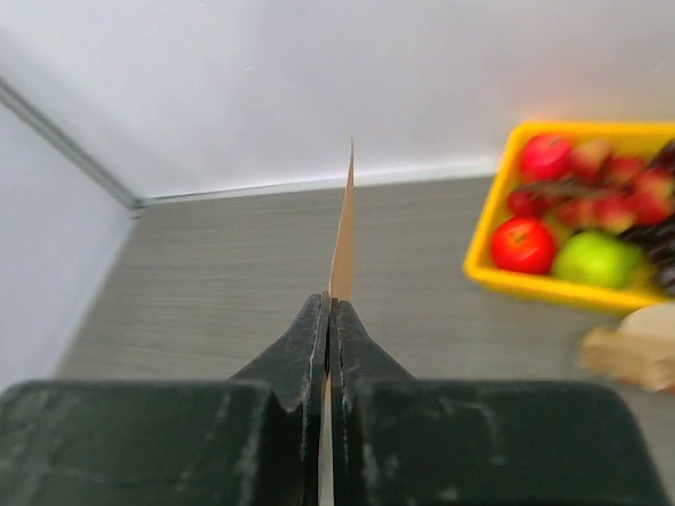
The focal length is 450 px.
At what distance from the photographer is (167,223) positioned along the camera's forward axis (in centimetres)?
91.9

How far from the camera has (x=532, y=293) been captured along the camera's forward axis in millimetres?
508

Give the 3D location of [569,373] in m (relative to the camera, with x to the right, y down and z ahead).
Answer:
(0.249, 0.129, 0.478)

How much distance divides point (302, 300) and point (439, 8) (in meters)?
0.420

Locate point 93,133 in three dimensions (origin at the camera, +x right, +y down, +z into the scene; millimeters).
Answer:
(-471, -231, 862)

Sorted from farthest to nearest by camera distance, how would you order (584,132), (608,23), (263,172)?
(263,172), (584,132), (608,23)

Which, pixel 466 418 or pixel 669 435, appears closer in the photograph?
pixel 466 418

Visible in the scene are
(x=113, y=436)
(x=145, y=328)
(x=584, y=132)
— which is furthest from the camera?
(x=145, y=328)

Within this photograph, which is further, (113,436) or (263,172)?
(263,172)

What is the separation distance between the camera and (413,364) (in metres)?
0.553

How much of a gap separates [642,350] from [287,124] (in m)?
0.560

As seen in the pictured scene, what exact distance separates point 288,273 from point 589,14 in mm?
509

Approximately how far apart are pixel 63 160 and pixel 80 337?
0.362 m

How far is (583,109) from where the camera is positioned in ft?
1.874

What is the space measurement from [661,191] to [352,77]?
1.285ft

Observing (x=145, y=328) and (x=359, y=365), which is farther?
(x=145, y=328)

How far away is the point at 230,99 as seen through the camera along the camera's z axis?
0.703 metres

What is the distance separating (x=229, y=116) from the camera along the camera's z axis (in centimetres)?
73.6

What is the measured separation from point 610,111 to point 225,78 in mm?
530

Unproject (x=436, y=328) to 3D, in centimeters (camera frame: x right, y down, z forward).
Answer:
(12.5, 9.5, 56.5)

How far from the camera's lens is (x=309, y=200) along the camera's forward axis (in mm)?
786

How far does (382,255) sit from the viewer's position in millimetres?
660

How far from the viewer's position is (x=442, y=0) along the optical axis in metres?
0.501
